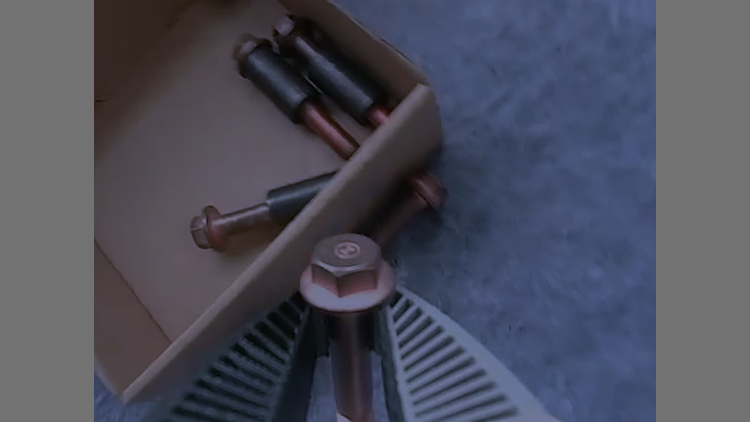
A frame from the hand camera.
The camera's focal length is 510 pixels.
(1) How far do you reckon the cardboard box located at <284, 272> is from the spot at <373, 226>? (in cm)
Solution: That's roughly 5 centimetres.
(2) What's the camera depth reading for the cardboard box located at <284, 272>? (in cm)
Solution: Approximately 19 centimetres.
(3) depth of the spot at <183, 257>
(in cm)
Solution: Depth: 23 centimetres.
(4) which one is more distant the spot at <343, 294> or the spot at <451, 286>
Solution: I think the spot at <451, 286>.
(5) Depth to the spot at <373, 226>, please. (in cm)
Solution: Its depth is about 22 centimetres.
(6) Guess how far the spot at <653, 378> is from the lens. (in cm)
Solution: 19 centimetres or so.
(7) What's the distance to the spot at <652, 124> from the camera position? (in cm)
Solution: Looks like 20 centimetres.
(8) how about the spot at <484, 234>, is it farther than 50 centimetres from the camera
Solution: No.
